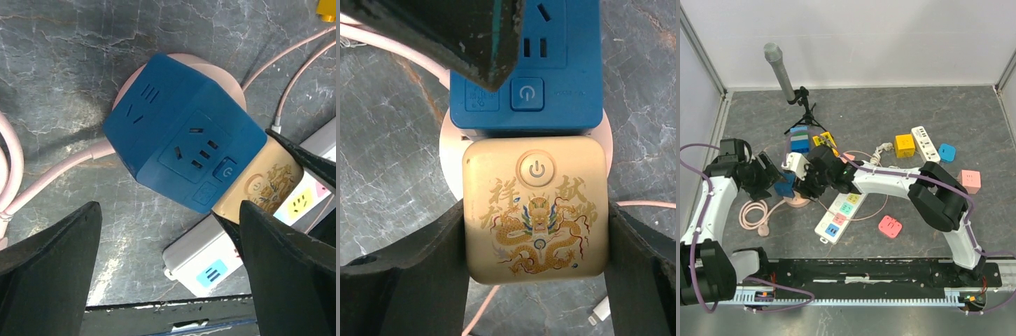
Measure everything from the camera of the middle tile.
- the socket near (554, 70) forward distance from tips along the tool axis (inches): 0.8
